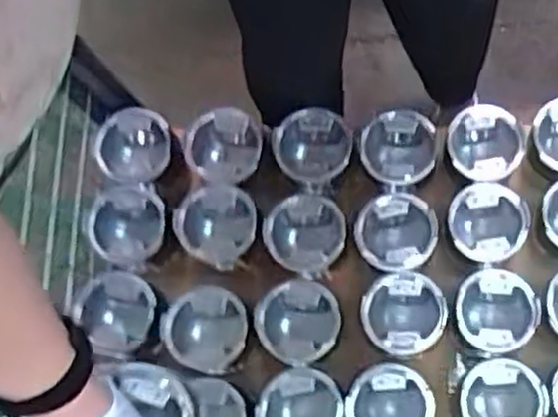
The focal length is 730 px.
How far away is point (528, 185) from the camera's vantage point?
0.953 meters

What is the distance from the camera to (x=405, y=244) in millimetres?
924

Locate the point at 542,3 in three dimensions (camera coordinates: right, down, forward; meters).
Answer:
(0.507, -0.397, 1.356)

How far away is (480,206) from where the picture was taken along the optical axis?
88.5 cm

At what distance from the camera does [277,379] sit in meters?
0.861

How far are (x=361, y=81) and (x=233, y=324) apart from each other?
614mm

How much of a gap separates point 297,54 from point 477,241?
0.326m

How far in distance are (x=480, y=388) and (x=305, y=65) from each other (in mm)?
463

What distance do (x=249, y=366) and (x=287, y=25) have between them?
1.404 feet

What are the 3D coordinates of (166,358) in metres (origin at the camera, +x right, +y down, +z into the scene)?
(-0.138, 0.192, 0.957)

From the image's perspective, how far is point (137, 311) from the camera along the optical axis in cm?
98.6

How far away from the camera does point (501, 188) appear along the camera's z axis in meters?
0.881

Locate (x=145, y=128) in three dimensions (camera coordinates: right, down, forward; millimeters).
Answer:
(-169, -104, 998)

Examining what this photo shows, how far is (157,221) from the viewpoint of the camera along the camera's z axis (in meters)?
0.990

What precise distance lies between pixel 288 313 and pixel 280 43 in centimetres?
33.4

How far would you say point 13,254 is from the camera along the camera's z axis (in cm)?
44.8

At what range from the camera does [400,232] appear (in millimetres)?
925
